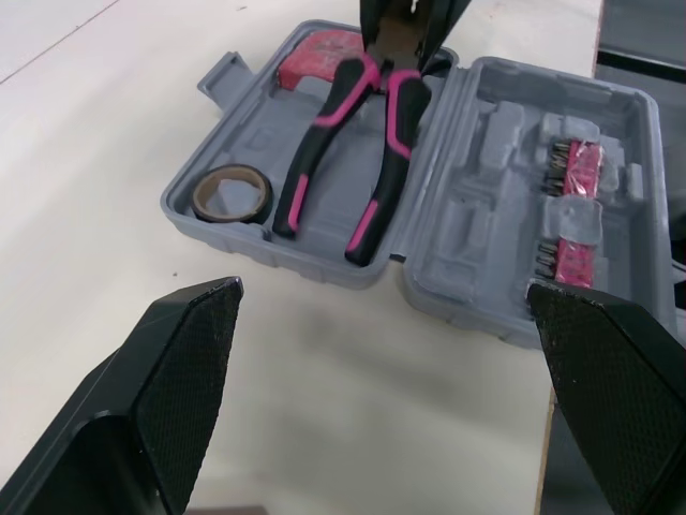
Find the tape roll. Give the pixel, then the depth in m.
(x=232, y=193), 0.228 meters
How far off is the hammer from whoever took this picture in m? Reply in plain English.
I don't see a hammer.
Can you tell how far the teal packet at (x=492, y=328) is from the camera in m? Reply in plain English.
I don't see a teal packet.
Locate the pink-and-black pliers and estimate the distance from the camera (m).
(x=387, y=164), 0.206 meters
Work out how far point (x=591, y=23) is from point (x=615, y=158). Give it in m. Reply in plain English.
The distance of point (x=591, y=23) from point (x=615, y=158) is about 0.187 meters.
